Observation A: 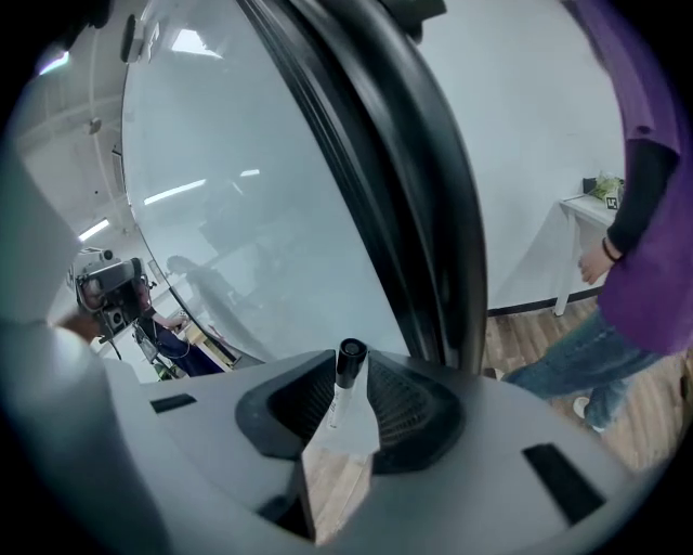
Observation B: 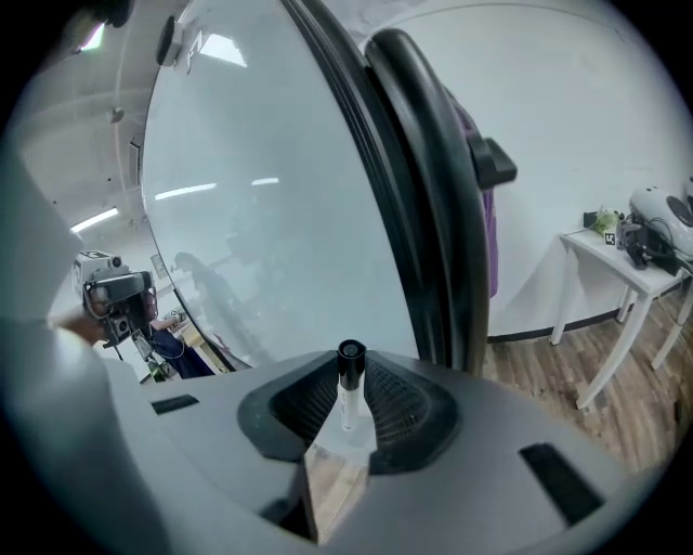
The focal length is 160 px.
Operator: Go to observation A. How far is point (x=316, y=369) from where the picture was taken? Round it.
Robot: I'd estimate 8 cm.
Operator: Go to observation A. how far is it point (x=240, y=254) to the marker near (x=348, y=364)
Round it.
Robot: 11 cm or so.
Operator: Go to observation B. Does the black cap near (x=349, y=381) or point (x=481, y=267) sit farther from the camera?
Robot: The black cap near (x=349, y=381) lies farther out.
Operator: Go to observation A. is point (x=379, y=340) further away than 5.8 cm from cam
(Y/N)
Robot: Y
